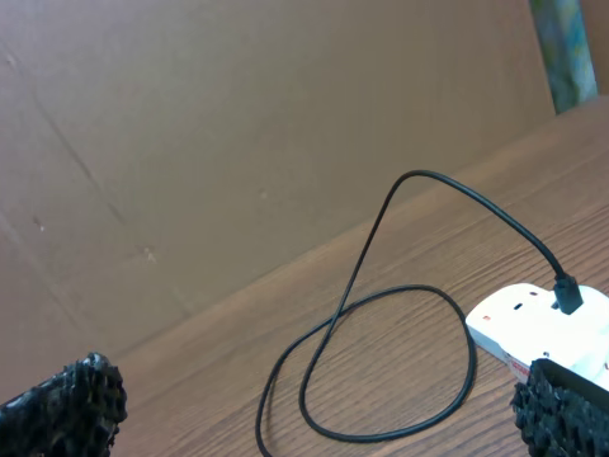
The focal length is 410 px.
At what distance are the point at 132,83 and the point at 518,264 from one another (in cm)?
51.7

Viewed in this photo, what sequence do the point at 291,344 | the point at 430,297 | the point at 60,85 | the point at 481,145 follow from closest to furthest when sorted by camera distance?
the point at 430,297 < the point at 291,344 < the point at 60,85 < the point at 481,145

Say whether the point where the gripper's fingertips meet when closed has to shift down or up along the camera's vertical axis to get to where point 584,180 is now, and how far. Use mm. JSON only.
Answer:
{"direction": "up", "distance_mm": 89}

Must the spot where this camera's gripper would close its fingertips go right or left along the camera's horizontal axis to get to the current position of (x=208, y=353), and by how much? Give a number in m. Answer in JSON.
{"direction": "left", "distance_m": 0.126}

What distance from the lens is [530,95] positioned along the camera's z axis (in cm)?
62.4

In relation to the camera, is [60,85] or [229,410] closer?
[229,410]

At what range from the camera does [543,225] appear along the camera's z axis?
42.0cm

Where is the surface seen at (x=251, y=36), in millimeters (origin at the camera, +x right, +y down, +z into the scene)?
(-70, -257, 552)

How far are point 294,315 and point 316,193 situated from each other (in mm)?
203

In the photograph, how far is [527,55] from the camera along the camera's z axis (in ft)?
1.98

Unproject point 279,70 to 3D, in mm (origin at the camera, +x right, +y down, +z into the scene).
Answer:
(-33, -218, 569)

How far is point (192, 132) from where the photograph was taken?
22.84 inches

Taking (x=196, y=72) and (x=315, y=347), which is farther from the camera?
(x=196, y=72)

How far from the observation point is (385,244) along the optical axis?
550 millimetres

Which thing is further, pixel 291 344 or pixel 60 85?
pixel 60 85

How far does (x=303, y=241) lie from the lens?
2.122 feet

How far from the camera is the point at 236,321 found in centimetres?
56.6

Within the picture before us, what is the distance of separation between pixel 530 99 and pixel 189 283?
23.89 inches

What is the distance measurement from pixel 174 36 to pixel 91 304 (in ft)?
1.33

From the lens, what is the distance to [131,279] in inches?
24.85

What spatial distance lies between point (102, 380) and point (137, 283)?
1.921ft

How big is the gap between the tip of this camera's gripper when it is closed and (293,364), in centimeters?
34.8

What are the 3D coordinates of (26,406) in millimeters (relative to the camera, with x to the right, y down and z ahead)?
(-46, 30, 70)

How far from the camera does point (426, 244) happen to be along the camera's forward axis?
500 mm

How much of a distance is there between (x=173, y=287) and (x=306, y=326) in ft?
0.87

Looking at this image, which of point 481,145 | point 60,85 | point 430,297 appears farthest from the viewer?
point 481,145

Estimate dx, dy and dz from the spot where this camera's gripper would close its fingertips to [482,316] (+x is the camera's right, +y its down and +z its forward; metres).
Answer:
(0.136, 0.035, 0.223)
